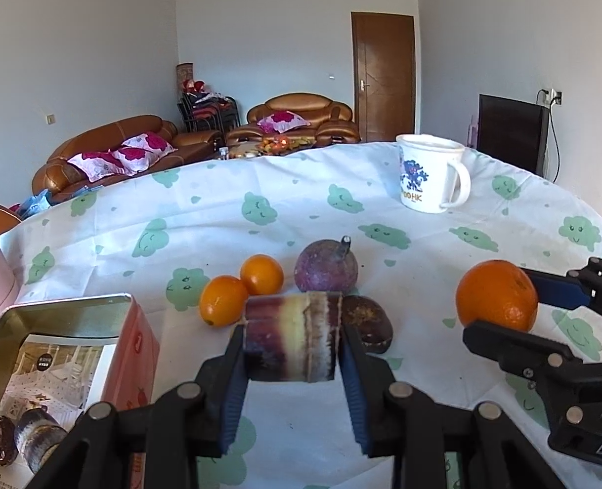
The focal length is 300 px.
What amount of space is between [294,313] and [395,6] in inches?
186.54

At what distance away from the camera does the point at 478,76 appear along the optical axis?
2136 millimetres

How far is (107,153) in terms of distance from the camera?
6.842ft

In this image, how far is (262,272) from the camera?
0.239 metres

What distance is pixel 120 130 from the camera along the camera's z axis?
2568mm

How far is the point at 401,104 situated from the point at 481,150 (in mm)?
2568

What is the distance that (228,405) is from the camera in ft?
0.245

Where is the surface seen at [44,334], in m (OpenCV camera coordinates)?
(-0.230, 0.078, 0.190)

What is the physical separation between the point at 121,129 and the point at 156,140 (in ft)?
1.383

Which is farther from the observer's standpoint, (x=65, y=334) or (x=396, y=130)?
(x=396, y=130)

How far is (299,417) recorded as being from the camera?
153 mm

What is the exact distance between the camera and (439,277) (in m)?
0.262

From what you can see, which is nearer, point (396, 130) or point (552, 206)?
point (552, 206)

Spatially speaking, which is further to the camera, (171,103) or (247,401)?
(171,103)

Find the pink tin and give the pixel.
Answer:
(27, 394)

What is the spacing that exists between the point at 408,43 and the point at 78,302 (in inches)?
182.80

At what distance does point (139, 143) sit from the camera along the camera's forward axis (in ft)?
8.273

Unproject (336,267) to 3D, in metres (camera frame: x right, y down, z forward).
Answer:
(0.026, 0.017, 0.222)
